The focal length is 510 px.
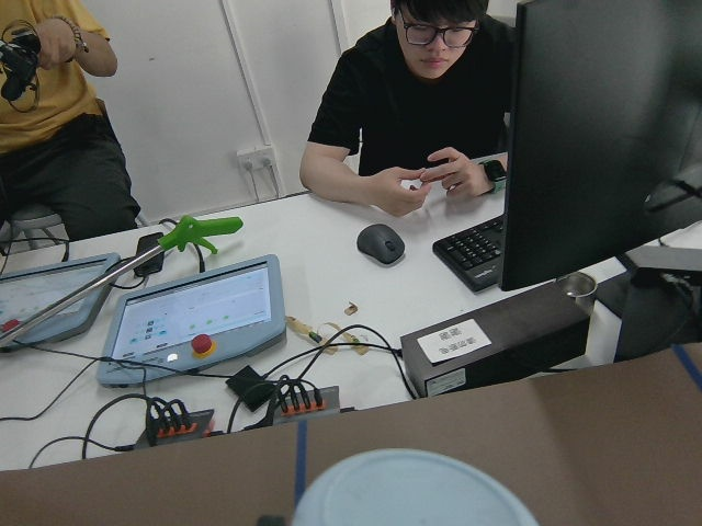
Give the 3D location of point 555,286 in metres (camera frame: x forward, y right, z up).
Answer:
(0.683, 0.274, -0.034)

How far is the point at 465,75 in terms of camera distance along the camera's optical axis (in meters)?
1.102

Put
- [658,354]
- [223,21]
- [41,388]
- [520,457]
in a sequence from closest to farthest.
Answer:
[520,457] < [658,354] < [41,388] < [223,21]

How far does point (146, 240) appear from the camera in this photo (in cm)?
107.3

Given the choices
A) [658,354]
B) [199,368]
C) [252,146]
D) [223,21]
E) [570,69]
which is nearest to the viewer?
[570,69]

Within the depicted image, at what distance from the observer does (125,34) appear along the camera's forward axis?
2.031m

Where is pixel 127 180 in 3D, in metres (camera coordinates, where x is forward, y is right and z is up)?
(1.428, -0.632, 0.229)

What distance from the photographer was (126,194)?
1.354 meters

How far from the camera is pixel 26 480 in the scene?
0.546 m

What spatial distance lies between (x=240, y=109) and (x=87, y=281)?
1.443 metres

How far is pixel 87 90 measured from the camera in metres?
1.464

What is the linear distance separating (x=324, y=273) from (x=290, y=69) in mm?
1527

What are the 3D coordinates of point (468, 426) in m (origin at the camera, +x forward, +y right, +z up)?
(0.501, 0.115, -0.164)

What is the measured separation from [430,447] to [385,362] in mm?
235

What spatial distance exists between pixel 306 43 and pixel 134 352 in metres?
1.694

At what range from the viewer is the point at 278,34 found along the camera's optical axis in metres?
2.082

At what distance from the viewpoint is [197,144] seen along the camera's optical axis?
232.2 centimetres

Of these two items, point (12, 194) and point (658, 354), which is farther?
point (12, 194)

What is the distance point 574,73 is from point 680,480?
1.179 ft

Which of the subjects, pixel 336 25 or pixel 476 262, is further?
pixel 336 25

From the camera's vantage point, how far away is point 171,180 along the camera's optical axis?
2.421 m

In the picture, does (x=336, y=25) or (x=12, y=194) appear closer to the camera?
(x=12, y=194)

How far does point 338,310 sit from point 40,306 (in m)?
0.578
